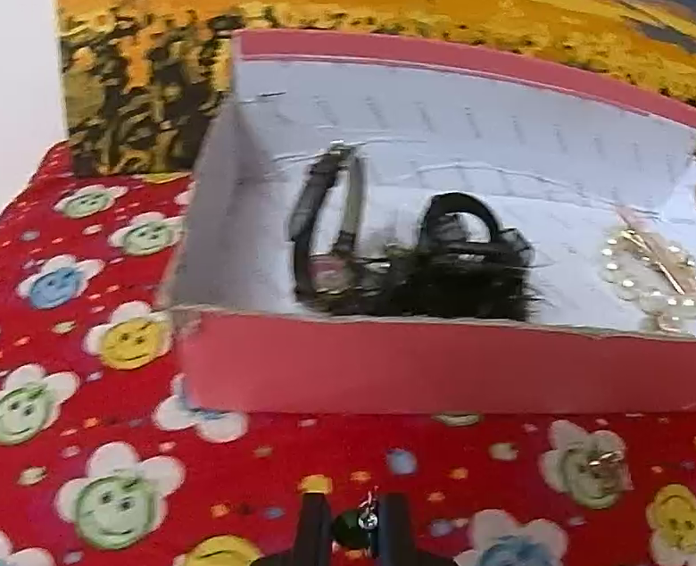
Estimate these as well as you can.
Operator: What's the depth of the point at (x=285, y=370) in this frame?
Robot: 0.166 metres, roughly.
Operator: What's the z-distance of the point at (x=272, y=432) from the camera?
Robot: I'd say 0.175 metres.
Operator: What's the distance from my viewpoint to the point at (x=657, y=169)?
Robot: Roughly 0.298 metres from the viewpoint.
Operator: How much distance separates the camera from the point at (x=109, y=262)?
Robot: I'd estimate 0.239 metres.
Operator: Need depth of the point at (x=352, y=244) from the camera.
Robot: Its depth is about 0.236 metres.
